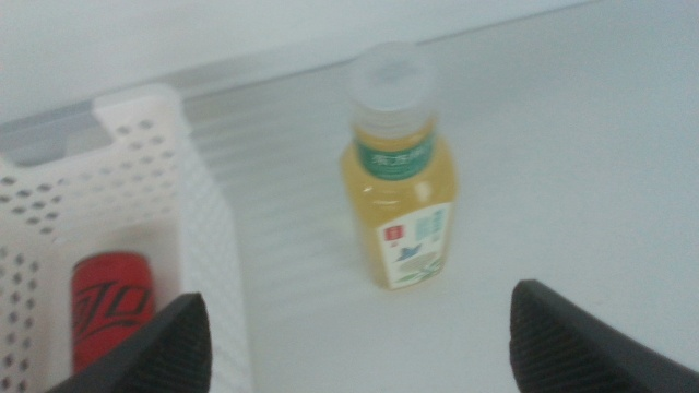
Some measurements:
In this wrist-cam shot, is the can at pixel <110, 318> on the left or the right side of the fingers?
Left.
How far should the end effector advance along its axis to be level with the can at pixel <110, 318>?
About 177 mm.
